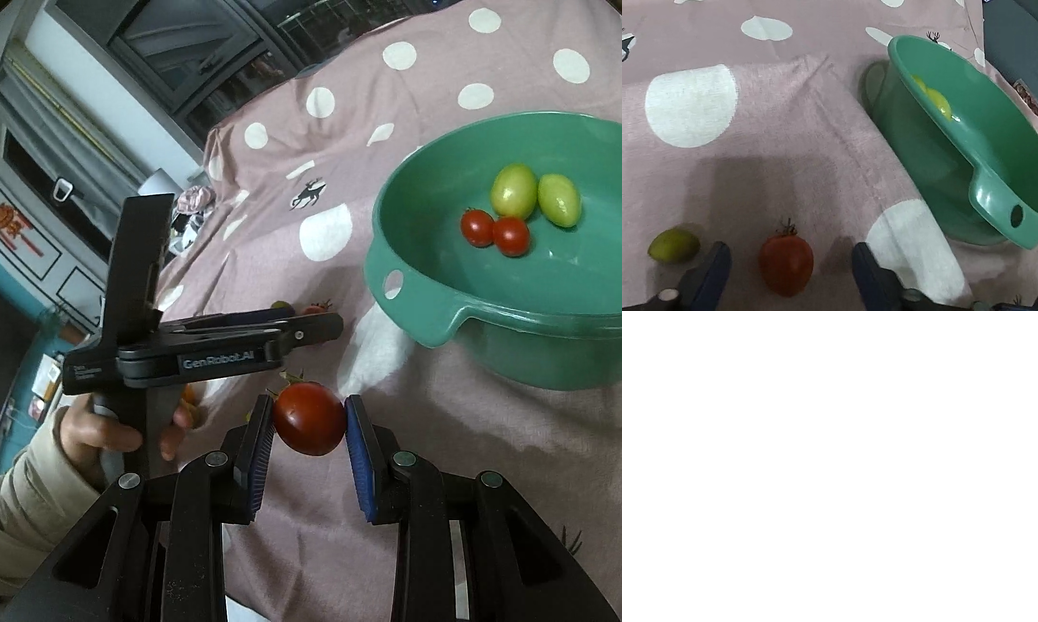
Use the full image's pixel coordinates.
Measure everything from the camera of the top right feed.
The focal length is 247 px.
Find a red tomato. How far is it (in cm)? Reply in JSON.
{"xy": [786, 270], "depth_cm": 11.0}
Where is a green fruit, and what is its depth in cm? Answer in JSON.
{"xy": [673, 245], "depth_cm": 11.0}
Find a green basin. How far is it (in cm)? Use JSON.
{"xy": [990, 199], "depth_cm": 9.2}
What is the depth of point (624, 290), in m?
0.10
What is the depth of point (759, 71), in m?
0.17
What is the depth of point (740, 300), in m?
0.12
